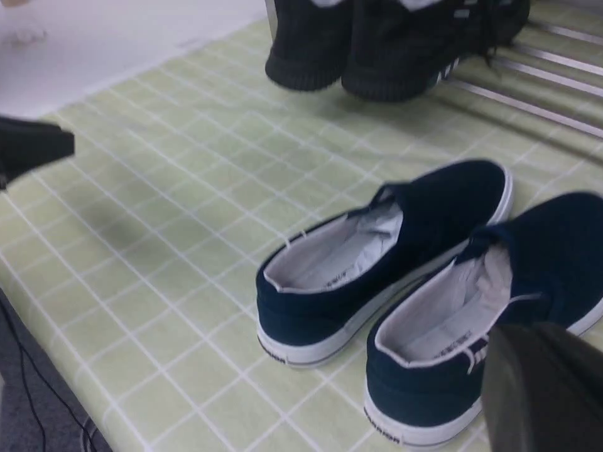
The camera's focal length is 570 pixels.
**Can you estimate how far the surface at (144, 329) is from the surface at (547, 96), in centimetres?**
Approximately 50.3 cm

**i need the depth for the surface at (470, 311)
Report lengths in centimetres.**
Approximately 41.3 cm

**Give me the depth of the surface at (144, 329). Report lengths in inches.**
Approximately 18.1 in

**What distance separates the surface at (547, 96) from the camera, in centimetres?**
Approximately 65.0 cm

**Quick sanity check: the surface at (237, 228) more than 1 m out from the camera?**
No

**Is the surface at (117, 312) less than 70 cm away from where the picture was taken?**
Yes

